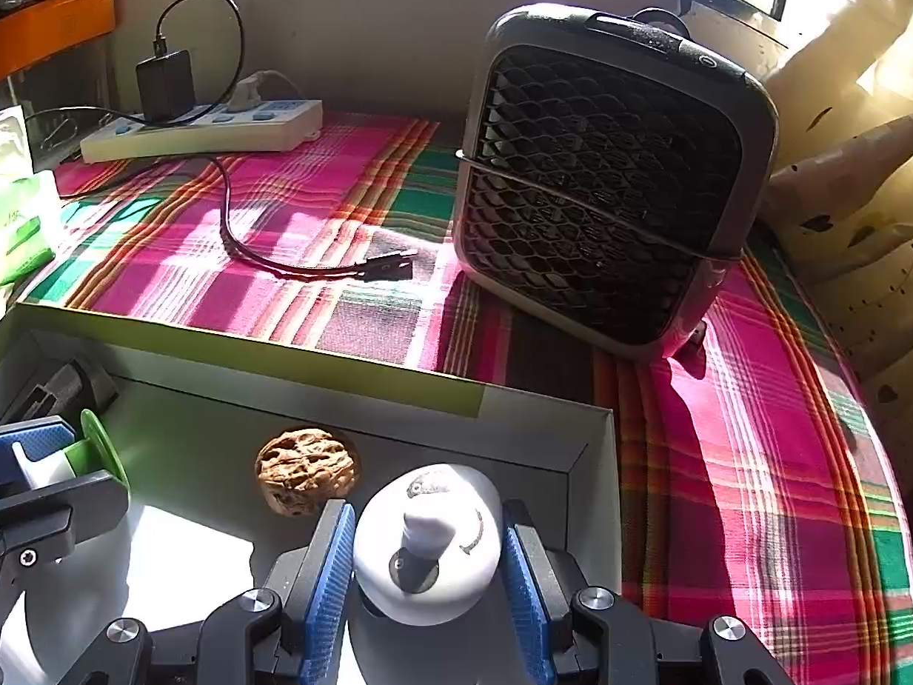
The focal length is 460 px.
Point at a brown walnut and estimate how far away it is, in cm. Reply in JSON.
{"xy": [307, 470], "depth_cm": 11.7}
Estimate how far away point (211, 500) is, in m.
0.131
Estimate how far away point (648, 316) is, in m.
0.154
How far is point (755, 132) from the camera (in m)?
0.094
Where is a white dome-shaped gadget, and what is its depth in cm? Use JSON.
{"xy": [428, 546], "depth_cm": 9.9}
